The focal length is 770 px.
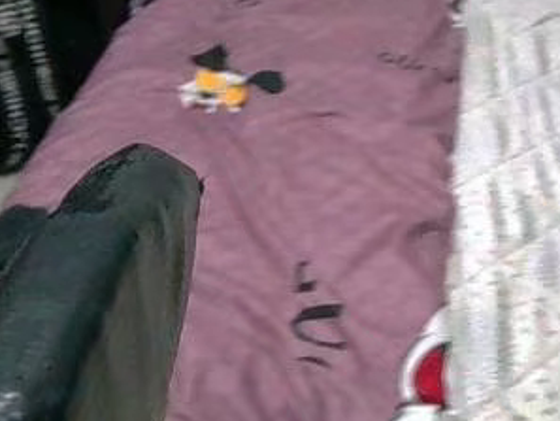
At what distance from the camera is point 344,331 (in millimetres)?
551

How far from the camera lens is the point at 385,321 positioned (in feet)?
1.818

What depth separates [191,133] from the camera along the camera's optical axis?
787 mm

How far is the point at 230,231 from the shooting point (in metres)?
0.659

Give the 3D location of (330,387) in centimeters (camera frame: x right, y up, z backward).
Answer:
(3.4, -11.6, -51.3)

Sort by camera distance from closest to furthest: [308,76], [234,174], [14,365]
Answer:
1. [14,365]
2. [234,174]
3. [308,76]

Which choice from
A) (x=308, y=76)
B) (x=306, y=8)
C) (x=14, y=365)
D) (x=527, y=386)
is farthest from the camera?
(x=306, y=8)

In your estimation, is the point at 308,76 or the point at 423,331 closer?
the point at 423,331

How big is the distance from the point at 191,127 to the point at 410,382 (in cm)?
38.4

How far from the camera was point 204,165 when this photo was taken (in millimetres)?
735

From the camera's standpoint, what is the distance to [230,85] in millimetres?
854

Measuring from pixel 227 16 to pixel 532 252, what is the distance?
522mm

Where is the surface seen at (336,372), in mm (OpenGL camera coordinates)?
(38, -108, -524)

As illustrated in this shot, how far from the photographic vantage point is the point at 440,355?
532 millimetres

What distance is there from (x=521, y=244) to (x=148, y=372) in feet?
2.022

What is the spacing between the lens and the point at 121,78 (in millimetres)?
892

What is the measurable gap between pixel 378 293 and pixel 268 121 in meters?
0.274

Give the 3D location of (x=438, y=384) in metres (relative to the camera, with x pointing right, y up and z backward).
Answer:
(0.107, -0.116, -0.520)

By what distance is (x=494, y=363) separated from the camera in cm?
56.4

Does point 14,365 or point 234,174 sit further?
point 234,174

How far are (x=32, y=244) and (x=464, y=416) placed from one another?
0.502m

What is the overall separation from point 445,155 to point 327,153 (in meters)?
0.114

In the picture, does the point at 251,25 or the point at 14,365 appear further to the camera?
the point at 251,25
